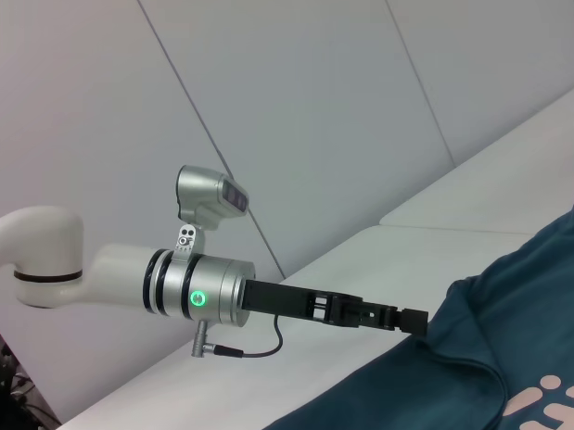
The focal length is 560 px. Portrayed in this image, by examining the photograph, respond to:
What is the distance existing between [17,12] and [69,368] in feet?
1.662

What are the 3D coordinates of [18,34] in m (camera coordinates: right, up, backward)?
(-0.362, 0.243, -0.772)

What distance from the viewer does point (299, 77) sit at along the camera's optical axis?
92.4 cm

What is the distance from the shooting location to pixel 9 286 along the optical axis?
803 mm

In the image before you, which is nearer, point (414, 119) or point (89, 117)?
point (89, 117)

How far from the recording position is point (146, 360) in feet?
2.874

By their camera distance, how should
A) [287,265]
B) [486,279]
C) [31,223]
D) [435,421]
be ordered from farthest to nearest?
[287,265]
[486,279]
[31,223]
[435,421]

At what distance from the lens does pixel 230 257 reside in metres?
0.922

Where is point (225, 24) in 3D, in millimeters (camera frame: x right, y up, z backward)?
(-94, 292, -870)

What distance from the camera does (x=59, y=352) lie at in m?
0.837

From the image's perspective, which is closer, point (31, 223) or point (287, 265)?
point (31, 223)

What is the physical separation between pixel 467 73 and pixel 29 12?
727 millimetres

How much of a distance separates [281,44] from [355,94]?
0.154 m

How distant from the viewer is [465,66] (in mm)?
1029

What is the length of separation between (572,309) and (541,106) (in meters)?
0.741

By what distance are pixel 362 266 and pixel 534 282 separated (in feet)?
0.984

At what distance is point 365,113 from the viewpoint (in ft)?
3.190

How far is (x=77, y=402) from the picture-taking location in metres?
0.852

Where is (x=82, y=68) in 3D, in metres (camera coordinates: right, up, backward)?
(-0.287, 0.207, -0.805)

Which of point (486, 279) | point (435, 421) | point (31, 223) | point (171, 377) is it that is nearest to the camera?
point (435, 421)

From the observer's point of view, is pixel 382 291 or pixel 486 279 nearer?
pixel 486 279

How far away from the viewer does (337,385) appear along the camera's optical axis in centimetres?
49.5

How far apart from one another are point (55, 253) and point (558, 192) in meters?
0.584
